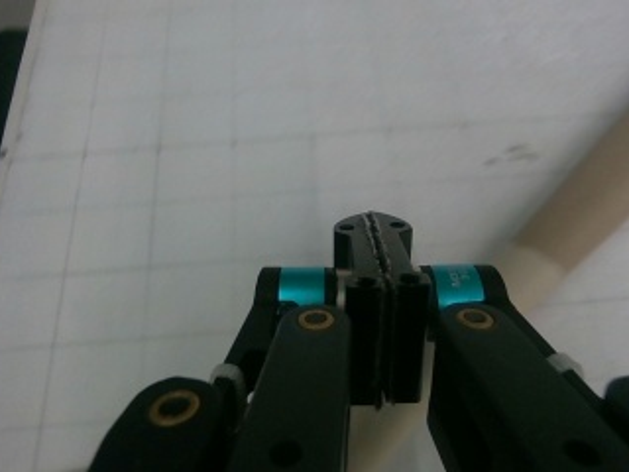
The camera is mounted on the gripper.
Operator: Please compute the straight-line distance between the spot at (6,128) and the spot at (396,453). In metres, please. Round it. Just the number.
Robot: 0.15
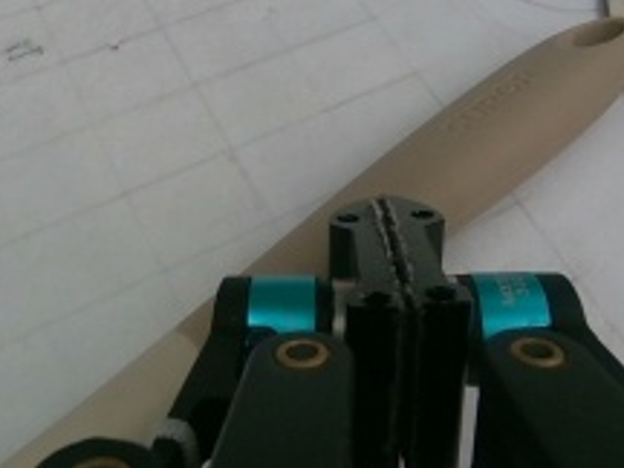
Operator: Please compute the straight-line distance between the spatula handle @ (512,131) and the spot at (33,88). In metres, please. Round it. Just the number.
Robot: 0.10
